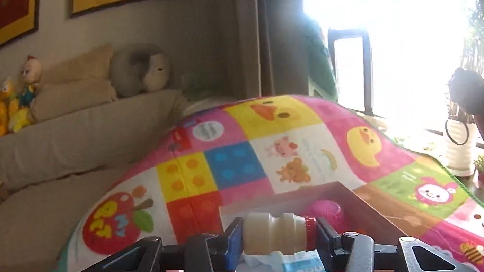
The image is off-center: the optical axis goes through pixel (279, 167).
Q1. position of the cream cylinder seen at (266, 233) wrt camera, x right, y down, z forward, units centimeters?
A1. -0.5, 3.4, 11.8

